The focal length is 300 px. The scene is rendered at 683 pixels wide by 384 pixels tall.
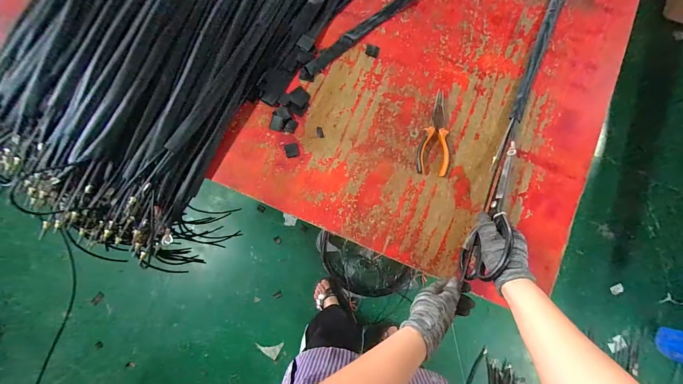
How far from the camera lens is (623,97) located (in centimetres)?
136.7

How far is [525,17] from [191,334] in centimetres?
150.6

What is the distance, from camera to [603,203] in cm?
129.6

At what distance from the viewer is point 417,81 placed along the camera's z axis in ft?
1.913

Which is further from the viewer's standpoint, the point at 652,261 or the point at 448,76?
the point at 652,261

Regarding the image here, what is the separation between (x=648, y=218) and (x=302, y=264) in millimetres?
1482

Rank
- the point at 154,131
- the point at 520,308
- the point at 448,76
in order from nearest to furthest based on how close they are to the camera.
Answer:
the point at 520,308 → the point at 154,131 → the point at 448,76

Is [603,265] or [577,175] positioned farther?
[603,265]

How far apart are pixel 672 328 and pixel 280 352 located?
1.562 meters

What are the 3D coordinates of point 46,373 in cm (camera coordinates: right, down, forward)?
(-120.2, 74.3, 121.9)

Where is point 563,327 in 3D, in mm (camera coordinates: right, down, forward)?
(252, 154, 339)

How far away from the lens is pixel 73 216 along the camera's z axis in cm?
51.2

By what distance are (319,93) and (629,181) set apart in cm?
147.2

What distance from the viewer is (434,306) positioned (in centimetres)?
41.0

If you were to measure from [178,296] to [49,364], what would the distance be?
0.583 m

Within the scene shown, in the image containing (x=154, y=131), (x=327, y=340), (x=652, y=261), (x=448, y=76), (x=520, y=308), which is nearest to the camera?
(x=520, y=308)

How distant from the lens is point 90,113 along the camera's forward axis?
0.545m

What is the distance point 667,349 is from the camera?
1.175 metres

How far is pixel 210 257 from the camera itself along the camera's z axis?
4.302 feet

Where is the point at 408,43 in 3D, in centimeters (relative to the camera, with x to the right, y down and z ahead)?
(13.3, -29.8, 59.7)

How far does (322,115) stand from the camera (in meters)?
0.570

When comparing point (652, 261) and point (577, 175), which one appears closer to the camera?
point (577, 175)

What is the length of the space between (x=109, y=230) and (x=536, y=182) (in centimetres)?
74.8
